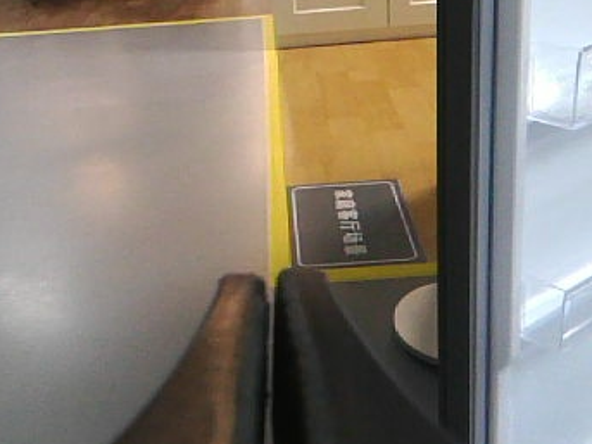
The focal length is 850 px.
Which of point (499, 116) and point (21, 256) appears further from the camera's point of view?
point (21, 256)

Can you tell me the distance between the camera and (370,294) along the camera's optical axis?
1.88 m

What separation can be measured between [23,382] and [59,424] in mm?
160

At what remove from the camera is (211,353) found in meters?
0.10

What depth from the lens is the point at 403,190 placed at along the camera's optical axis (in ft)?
7.59

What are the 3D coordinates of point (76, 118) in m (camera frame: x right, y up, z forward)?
(-0.782, 0.367, 3.000)

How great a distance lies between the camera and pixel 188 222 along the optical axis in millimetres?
2227

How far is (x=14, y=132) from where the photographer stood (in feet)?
9.57

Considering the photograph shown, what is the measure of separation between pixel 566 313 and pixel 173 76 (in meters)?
2.50

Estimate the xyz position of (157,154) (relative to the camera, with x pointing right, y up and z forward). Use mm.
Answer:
(-433, 209, 2650)

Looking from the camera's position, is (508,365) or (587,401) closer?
(508,365)

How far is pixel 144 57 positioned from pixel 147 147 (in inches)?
39.65

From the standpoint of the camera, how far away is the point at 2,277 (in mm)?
2052

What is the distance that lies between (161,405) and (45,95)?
3342mm

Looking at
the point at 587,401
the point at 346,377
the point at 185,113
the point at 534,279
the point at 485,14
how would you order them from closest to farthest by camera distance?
1. the point at 346,377
2. the point at 485,14
3. the point at 534,279
4. the point at 587,401
5. the point at 185,113

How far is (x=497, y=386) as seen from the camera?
1051 millimetres

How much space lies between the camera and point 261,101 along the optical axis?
9.829 feet

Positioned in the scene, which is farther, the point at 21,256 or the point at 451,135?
the point at 21,256

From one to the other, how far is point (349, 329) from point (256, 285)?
0.01m

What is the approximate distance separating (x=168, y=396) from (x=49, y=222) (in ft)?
7.55

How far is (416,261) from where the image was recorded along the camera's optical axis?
6.495 feet

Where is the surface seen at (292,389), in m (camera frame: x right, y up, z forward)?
(0.000, -0.019, 0.101)

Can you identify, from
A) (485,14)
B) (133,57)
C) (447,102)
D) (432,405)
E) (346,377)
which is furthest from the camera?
(133,57)
